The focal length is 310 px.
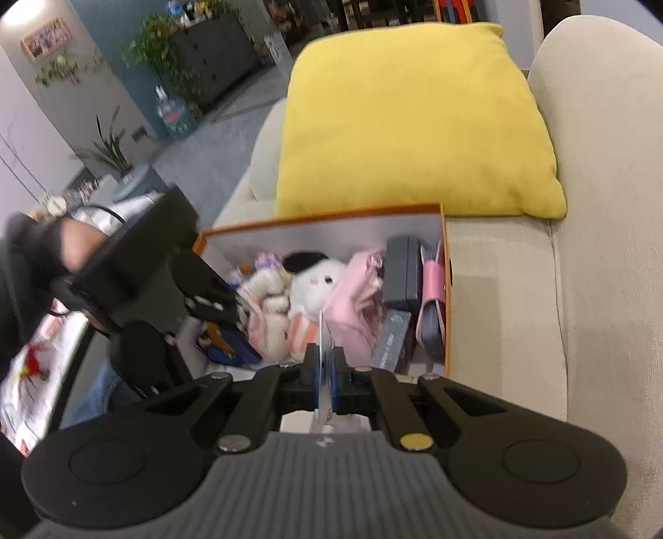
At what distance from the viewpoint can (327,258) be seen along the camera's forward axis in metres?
0.346

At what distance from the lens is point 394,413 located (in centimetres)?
6.7

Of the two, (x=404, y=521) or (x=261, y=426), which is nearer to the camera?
(x=404, y=521)

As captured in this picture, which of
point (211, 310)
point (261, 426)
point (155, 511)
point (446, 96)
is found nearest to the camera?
point (155, 511)

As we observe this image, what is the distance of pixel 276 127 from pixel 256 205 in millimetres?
181

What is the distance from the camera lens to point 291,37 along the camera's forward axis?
3358mm

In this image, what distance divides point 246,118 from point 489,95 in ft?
8.212

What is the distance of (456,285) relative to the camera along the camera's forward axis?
1.159 feet

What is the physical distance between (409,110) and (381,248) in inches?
8.73

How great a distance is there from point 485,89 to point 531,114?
7.5 centimetres

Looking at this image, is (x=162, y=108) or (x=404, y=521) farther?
(x=162, y=108)

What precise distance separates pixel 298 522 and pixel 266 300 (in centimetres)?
32.4

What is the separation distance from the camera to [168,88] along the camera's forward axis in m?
2.382

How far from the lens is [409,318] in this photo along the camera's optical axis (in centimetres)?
28.5

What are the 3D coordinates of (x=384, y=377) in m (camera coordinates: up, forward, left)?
(-0.031, 0.090, -0.019)

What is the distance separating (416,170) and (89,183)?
2.628m

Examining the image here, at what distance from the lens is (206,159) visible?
2.165m

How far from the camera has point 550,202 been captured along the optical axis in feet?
1.055

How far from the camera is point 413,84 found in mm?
380

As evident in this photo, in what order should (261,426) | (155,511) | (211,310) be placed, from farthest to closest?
(211,310)
(261,426)
(155,511)

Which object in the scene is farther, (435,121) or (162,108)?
(162,108)

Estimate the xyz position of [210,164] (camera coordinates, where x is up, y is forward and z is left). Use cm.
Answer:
(81.9, 206.6, 82.7)

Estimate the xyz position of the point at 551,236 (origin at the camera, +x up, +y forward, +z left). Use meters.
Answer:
(0.054, 0.338, -0.318)
